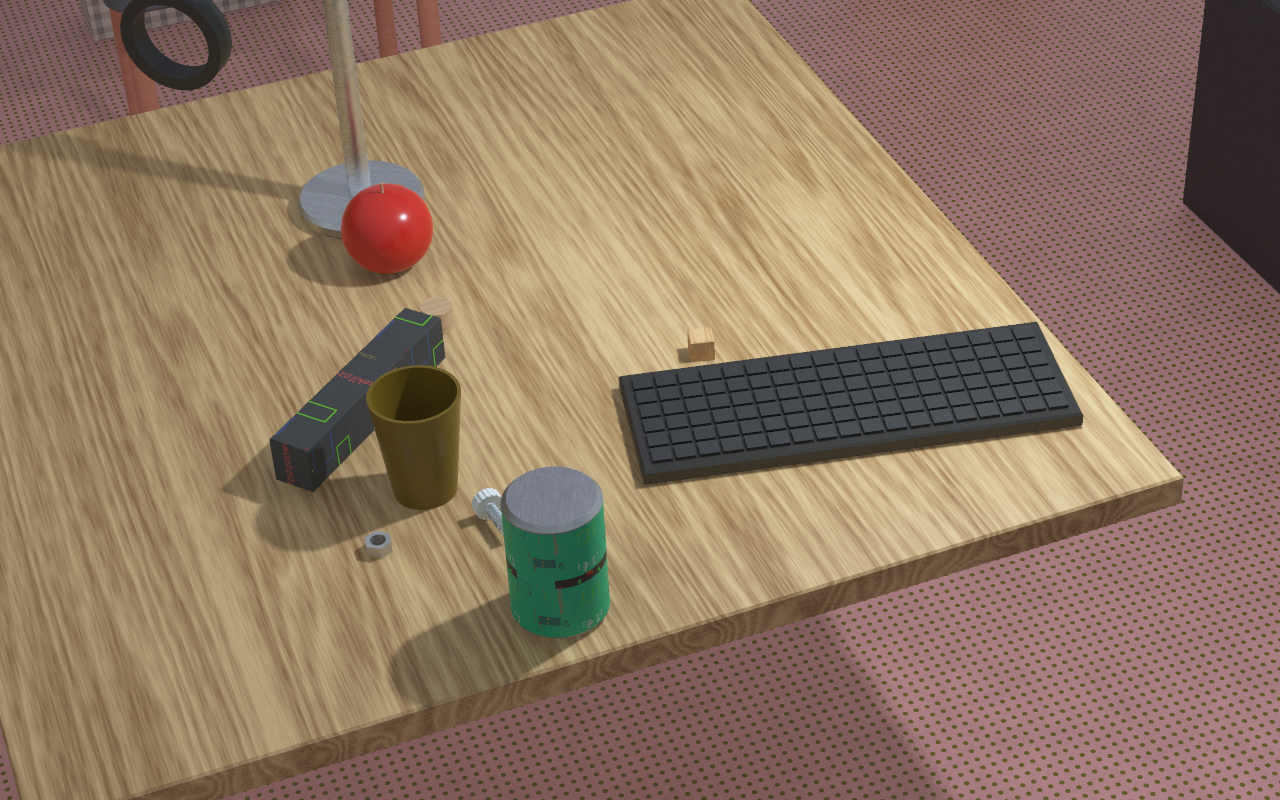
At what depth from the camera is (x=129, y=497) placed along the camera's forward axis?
1961 mm

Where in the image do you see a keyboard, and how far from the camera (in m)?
[845,402], 1.991 m

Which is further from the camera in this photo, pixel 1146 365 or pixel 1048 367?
pixel 1146 365

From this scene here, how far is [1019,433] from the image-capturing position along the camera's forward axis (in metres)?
1.974

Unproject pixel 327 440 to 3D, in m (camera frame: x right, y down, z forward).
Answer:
(-0.248, 0.032, 1.953)

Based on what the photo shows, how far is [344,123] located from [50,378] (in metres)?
0.352

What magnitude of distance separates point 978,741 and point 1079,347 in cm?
72.6

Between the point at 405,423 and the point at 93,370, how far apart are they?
37.2cm

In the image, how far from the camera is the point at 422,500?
1.926 m

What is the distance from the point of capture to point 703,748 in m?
2.651

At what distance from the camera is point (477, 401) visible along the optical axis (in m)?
2.040

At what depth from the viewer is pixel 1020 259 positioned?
3347 mm

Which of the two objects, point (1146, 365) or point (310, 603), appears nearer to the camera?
point (310, 603)

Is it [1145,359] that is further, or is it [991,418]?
[1145,359]

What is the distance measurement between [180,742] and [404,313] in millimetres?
472

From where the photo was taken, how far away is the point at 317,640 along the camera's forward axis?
1821 millimetres

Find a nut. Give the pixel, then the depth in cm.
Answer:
[375, 546], 188.6 cm

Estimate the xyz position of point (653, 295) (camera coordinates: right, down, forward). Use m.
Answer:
(0.012, -0.091, 2.149)

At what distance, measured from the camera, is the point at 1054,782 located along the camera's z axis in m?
2.590
